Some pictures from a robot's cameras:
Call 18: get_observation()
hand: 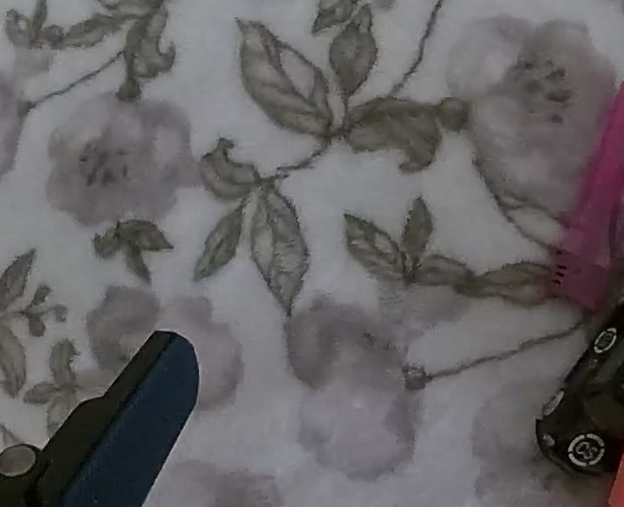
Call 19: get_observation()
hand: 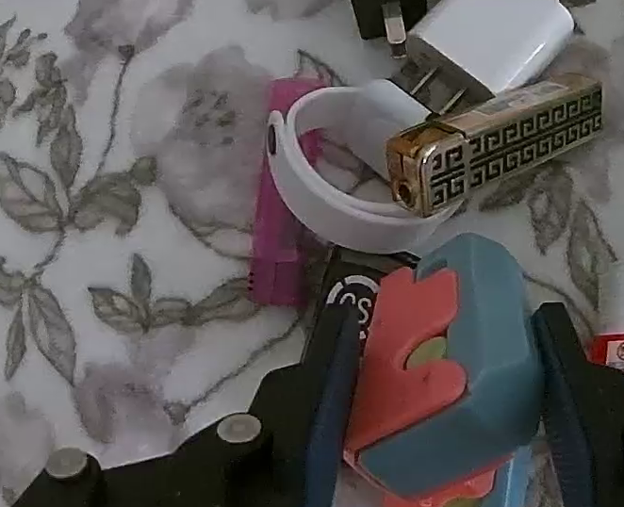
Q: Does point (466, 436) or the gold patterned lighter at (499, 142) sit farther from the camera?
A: the gold patterned lighter at (499, 142)
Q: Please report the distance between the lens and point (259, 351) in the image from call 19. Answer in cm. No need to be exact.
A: 20 centimetres
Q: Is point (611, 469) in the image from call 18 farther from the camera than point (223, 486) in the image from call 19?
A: yes
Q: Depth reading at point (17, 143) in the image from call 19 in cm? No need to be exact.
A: 24 centimetres
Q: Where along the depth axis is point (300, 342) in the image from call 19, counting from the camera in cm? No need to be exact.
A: 19 centimetres
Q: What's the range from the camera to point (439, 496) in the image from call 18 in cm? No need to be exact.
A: 18 centimetres
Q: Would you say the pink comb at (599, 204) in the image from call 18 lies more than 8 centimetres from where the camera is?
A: yes
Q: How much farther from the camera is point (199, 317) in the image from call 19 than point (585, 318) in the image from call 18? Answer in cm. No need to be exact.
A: 3 centimetres
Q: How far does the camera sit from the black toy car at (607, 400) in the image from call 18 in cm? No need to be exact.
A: 15 centimetres
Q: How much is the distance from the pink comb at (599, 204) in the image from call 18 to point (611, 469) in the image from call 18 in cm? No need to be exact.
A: 9 centimetres
